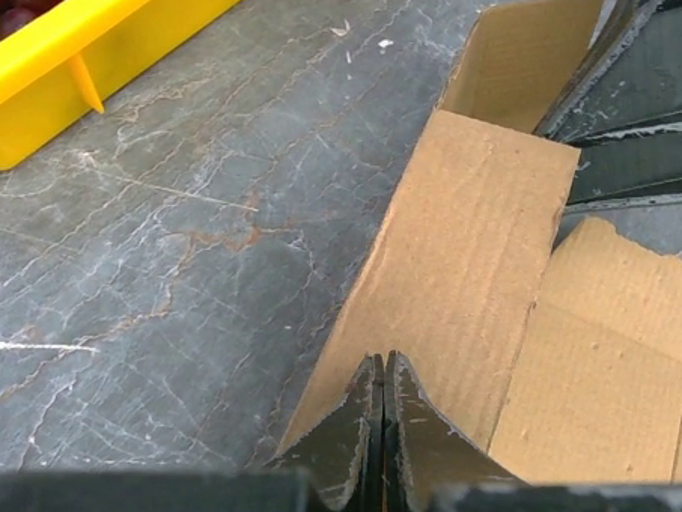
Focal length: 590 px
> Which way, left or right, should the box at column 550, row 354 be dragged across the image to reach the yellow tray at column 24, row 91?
left
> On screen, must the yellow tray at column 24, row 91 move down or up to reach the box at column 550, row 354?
down
